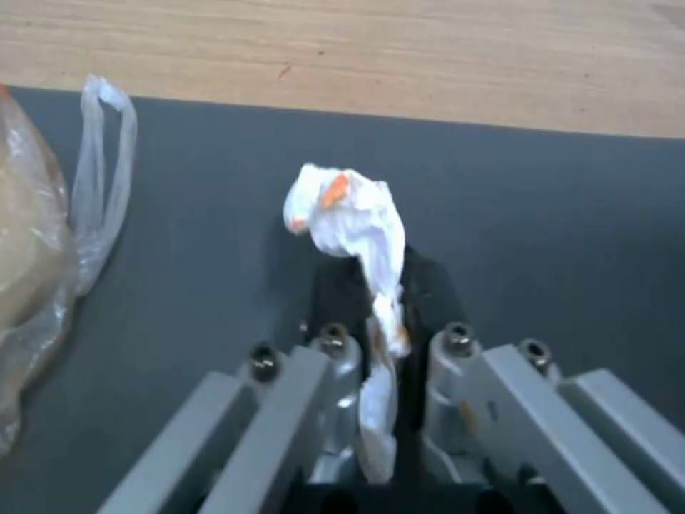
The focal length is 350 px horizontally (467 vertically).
What's the additional depth of the mat at x=534, y=214 compared with the spot at pixel x=501, y=435?
A: 120mm B: 186mm C: 78mm
C: 78mm

Please report the distance between the lens and the tissue wad at x=347, y=211.
A: 436mm B: 226mm C: 61mm D: 117mm
D: 117mm

Distance of the tissue wad at x=347, y=211 relative to the mat at x=534, y=214?
A: 24mm B: 12mm C: 46mm D: 89mm
D: 89mm

Let me know the depth of the spot at pixel x=529, y=164.
A: 171mm B: 54mm C: 97mm
A: 171mm

